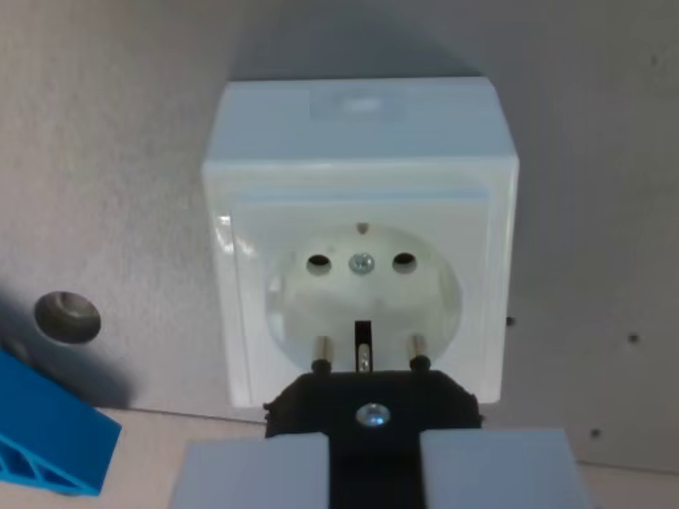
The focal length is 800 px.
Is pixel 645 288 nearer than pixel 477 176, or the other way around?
pixel 477 176

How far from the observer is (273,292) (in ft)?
0.542

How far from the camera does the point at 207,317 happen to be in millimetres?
228

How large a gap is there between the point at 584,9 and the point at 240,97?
0.269ft

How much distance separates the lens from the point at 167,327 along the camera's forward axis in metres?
0.230

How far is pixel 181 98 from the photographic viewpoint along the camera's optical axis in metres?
0.195

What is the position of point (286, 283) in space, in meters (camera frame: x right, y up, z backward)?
(-0.012, -0.006, -0.172)

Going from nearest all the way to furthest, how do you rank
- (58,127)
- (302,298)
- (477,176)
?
(477,176) < (302,298) < (58,127)

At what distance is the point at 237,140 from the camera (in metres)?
0.161

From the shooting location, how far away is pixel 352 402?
0.117m

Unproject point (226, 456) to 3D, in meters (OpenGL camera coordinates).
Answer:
(-0.015, -0.026, -0.104)

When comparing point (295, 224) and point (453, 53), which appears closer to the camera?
point (295, 224)

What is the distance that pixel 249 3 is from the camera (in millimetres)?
183

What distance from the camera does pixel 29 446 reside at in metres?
0.211

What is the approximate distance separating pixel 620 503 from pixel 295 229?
171 millimetres

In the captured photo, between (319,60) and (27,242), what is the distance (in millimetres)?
95

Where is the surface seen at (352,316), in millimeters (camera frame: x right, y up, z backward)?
(3, -14, -185)

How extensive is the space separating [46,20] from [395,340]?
0.362 feet

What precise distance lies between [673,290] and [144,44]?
0.506 feet

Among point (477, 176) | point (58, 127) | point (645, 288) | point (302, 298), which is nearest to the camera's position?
point (477, 176)

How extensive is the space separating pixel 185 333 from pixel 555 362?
0.108 metres

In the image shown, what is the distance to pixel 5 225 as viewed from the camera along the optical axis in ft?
0.705

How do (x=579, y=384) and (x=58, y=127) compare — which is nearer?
(x=58, y=127)
